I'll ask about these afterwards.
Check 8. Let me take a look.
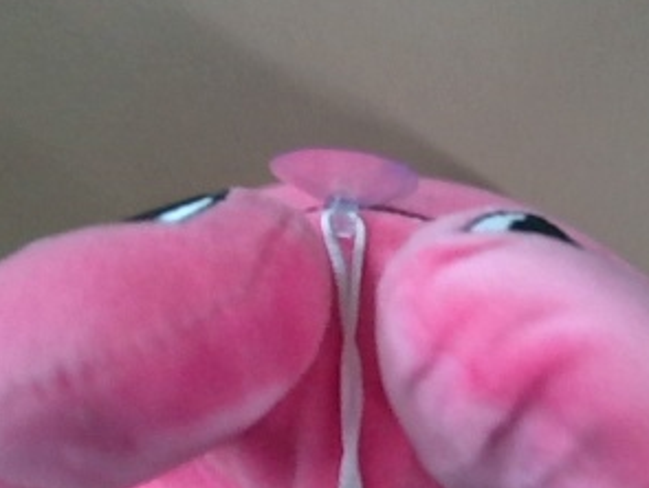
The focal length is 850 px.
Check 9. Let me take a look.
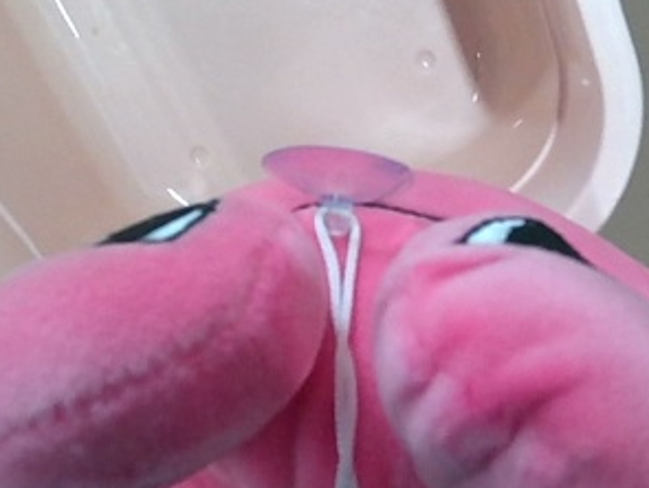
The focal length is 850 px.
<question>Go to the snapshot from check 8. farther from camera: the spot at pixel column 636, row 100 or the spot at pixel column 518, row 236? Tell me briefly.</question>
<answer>The spot at pixel column 636, row 100 is further away.</answer>
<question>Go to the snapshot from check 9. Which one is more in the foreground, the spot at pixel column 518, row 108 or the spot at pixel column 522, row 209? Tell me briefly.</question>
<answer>The spot at pixel column 522, row 209, it seems.</answer>
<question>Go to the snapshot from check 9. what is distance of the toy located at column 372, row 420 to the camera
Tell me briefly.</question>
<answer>That's 142 mm.</answer>
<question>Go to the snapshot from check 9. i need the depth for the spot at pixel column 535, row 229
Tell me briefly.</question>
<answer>156 mm or so.</answer>
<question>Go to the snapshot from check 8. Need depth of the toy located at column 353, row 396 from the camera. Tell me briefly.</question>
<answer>That's 135 mm.</answer>
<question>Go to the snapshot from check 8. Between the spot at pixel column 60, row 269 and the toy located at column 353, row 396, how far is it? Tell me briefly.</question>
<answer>I get 50 mm.</answer>
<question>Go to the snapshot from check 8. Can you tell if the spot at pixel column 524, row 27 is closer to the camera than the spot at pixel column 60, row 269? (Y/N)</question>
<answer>N.</answer>
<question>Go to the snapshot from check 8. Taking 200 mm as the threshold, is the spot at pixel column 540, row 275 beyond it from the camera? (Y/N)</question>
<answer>N.</answer>
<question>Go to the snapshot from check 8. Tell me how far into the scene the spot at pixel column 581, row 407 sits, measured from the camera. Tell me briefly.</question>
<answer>It's roughly 113 mm from the lens.</answer>
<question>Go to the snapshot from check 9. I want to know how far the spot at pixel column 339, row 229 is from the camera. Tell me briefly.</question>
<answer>Depth: 164 mm.</answer>
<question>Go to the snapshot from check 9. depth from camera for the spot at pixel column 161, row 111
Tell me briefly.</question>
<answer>409 mm or so.</answer>
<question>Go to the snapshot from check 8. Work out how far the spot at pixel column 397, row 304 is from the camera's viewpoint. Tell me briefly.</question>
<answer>The spot at pixel column 397, row 304 sits about 133 mm away.</answer>
